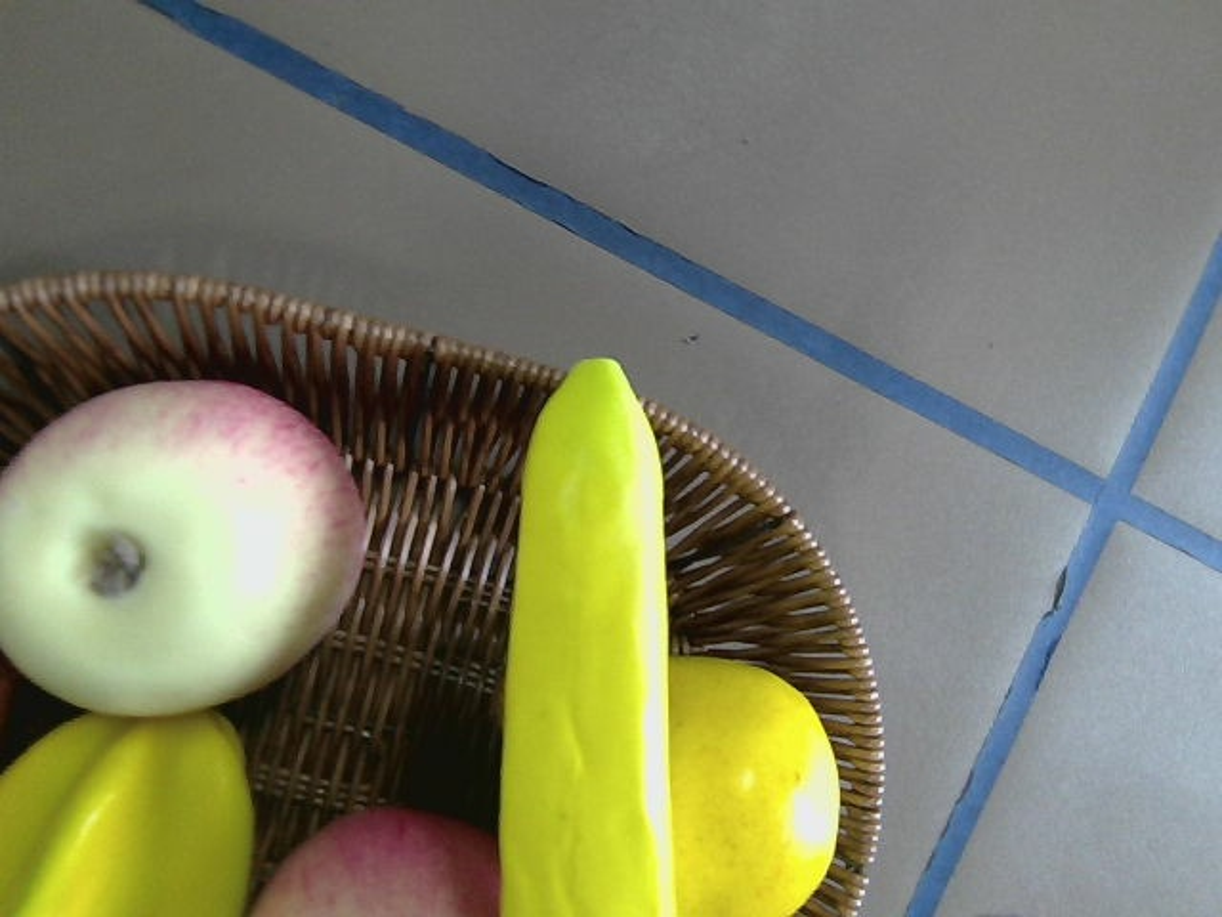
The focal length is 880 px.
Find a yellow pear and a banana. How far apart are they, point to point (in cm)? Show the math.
Yellow pear: at (753, 763), depth ≈ 21.3 cm
Banana: at (587, 849), depth ≈ 17.7 cm
Difference in the image plane ≈ 3.9 cm
Depth difference = 21.3 - 17.7 = 3.6 cm
Distance = sqrt(difference in the image plane^2 + depth difference^2) = sqrt(3.9^2 + 3.6^2) = 5.3 cm
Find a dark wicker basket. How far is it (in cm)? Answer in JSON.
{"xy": [384, 717], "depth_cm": 26.3}
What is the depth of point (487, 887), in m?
0.218
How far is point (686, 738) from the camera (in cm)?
21.5
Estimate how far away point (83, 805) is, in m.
0.197
